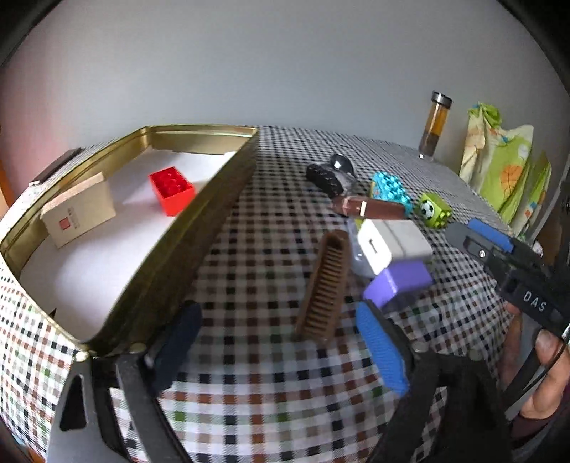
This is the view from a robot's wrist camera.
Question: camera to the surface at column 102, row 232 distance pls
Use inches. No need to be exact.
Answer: Maybe 6 in.

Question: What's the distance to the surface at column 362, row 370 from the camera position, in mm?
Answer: It's 108 mm away.

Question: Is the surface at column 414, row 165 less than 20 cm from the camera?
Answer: No

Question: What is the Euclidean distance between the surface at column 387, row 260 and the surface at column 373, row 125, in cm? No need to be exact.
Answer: Roughly 52 cm.

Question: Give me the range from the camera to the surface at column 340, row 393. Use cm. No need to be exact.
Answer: It's 10 cm away.

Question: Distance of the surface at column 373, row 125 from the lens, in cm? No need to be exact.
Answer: It's about 48 cm away.

